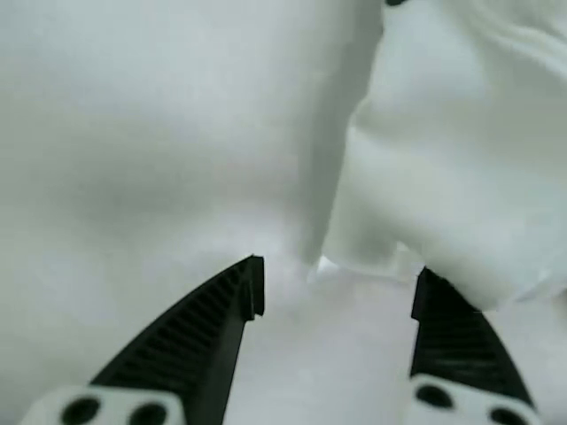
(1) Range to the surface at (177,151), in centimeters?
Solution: 13.5
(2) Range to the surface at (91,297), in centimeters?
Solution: 16.7
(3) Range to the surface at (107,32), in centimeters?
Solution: 11.8
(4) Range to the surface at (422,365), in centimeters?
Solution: 8.3
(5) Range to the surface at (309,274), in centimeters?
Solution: 16.1
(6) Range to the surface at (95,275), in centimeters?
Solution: 16.1
